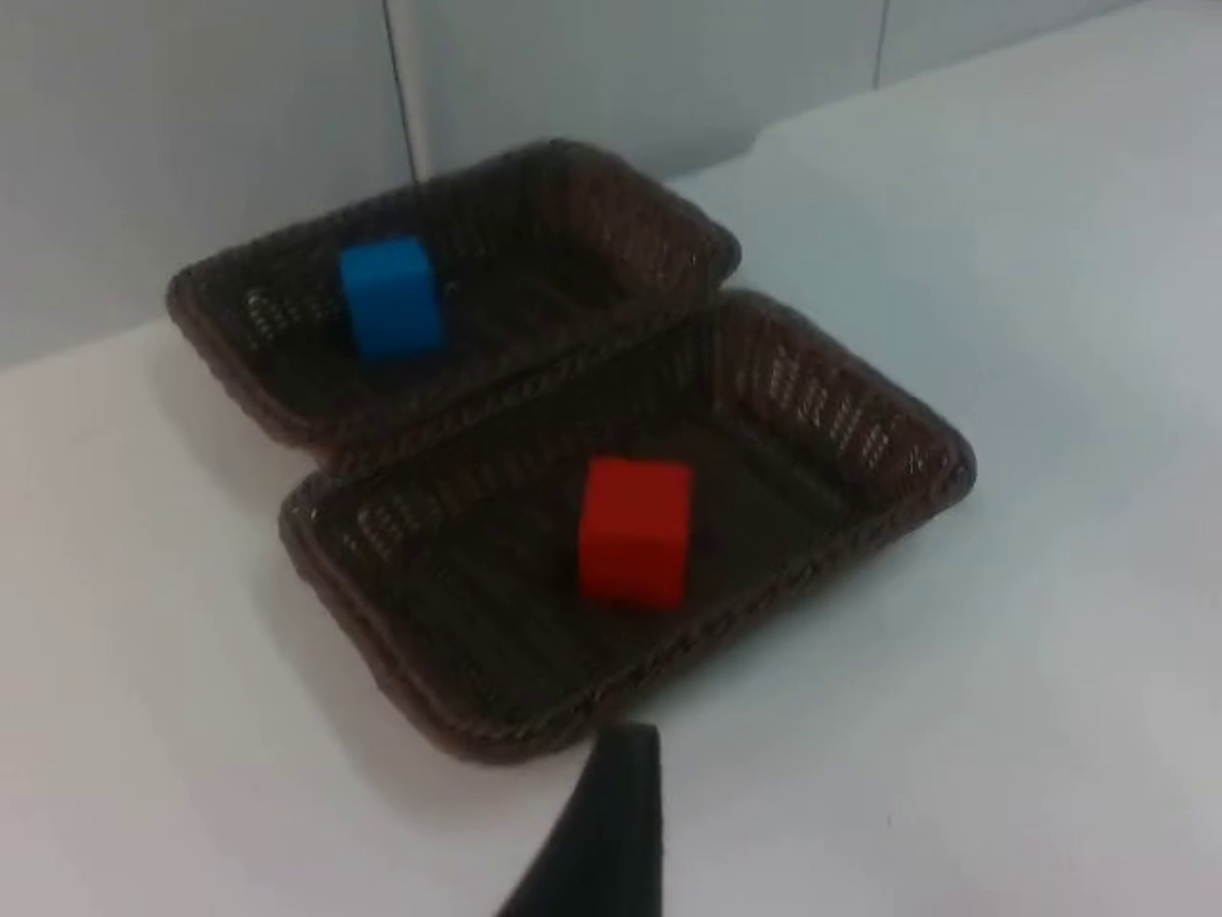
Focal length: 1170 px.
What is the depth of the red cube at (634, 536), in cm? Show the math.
Actual span ~ 6.7 cm
Opposite edges: (630, 602), (640, 461)
Span in the image = sqrt((640 - 630)**2 + (602 - 461)**2) = 141 px
Depth = focal length * actual span / span in the image = 1170 * 6.7 / 141 = 55.6 cm
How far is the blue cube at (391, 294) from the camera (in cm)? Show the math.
Actual span ~ 6.6 cm
Opposite edges: (381, 243), (404, 356)
Span in the image = sqrt((404 - 381)**2 + (356 - 243)**2) = 115 px
Depth = focal length * actual span / span in the image = 1170 * 6.6 / 115 = 67.1 cm
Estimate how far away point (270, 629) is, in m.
0.570
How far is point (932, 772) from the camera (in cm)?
50.2
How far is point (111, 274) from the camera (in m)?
0.719
